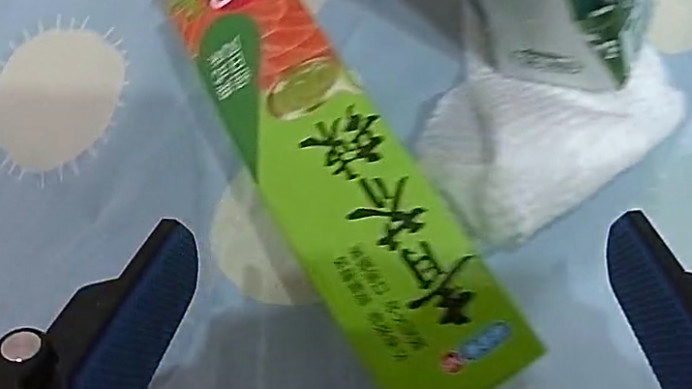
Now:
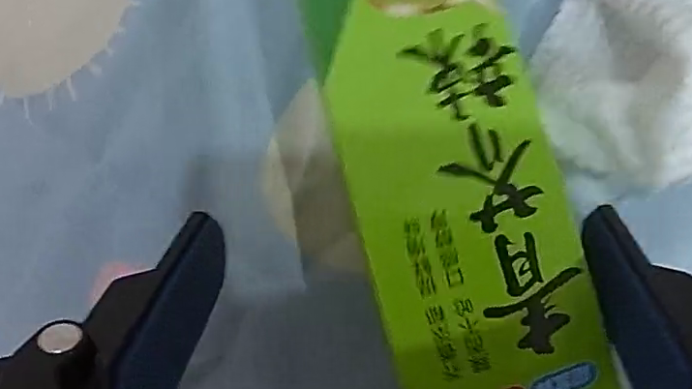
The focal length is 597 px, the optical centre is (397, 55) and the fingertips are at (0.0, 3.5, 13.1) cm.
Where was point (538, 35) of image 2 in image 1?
[422, 125]
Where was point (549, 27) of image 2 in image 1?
[430, 119]
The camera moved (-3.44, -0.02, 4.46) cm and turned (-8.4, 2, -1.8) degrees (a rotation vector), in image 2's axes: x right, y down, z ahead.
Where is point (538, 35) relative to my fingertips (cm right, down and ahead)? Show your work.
Same point in image 1: (422, 125)
Lens distortion: small
With the camera's turn undone = (422, 125) rotated by (8.4, -2, 1.8) degrees = (400, 38)
Shift in x = 400 - 538 = -138 px
Pixels from centre = 400 - 397 = 3 px
Depth = (focal length × move right - pixels from centre × move ahead) / shift = (597 × (-3.44) - 3 × 4.46) / (-138) = (-2053.68 - 13.38) / (-138) = -2067.06 / (-138) = 15.0 cm
Right of the camera = (x - centre x) × depth / focal length = (538 - 397) × 15.0 / 597 = 3.5 cm
Down from the camera = (y - centre y) × depth / focal length = (35 - 55) × 15.0 / 597 = -0.5 cm
From the fingertips = (right, down, depth) - fingertips = (3.5, -0.5, 15.0) - (0.0, 3.5, 13.1) = (3.5, -4.0, 1.9) cm
Would the fingertips close on that exact spot? no
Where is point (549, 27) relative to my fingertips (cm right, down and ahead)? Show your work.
Same point in image 1: (430, 119)
Lens distortion: small
With the camera's turn undone = (430, 119) rotated by (8.4, -2, 1.8) degrees = (408, 32)
Shift in x = 408 - 549 = -141 px
Pixels from centre = 408 - 397 = 11 px
Depth = (focal length × move right - pixels from centre × move ahead) / shift = (597 × (-3.44) - 11 × 4.46) / (-141) = (-2053.68 - 49.06) / (-141) = -2102.74 / (-141) = 14.9 cm
Right of the camera = (x - centre x) × depth / focal length = (549 - 397) × 14.9 / 597 = 3.8 cm
Down from the camera = (y - centre y) × depth / focal length = (27 - 55) × 14.9 / 597 = -0.7 cm
From the fingertips = (right, down, depth) - fingertips = (3.8, -0.7, 14.9) - (0.0, 3.5, 13.1) = (3.8, -4.2, 1.8) cm
Would the fingertips close on that exact spot? no
